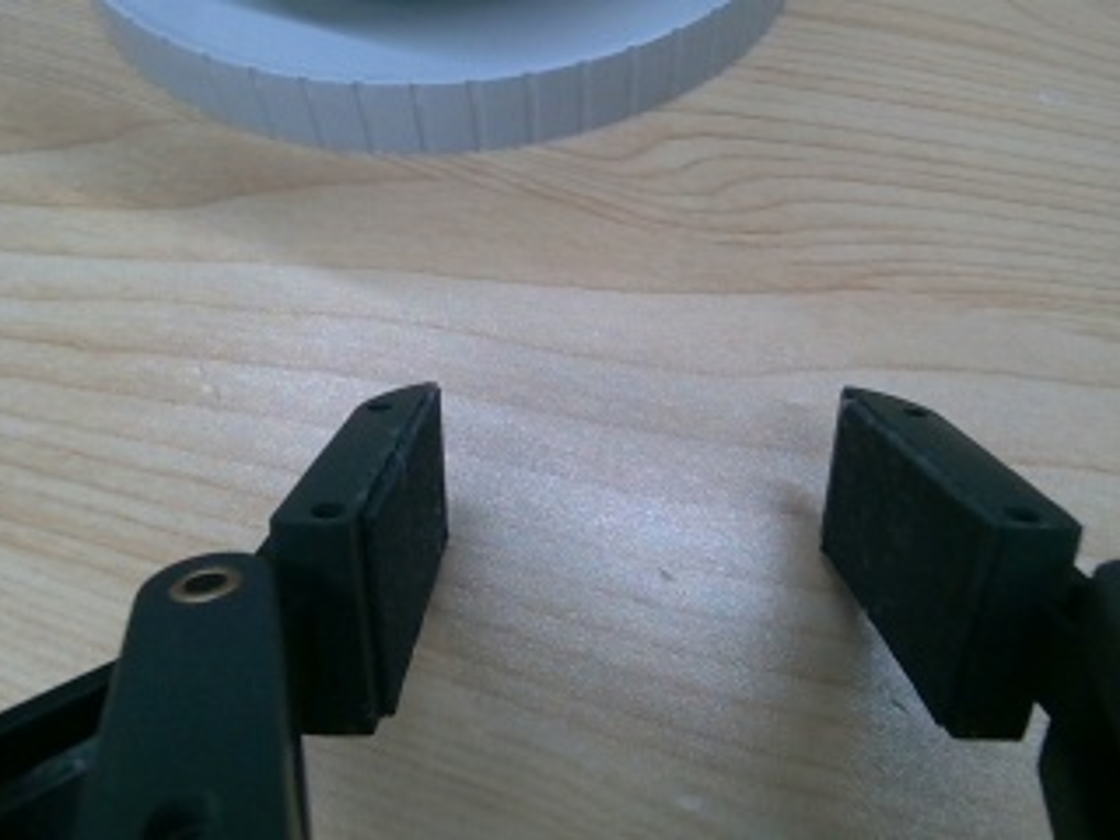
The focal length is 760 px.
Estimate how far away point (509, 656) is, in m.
0.10
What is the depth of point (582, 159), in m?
0.14
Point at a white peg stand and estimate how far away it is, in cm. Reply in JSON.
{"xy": [404, 78], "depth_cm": 13.4}
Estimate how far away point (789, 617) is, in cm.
10.2
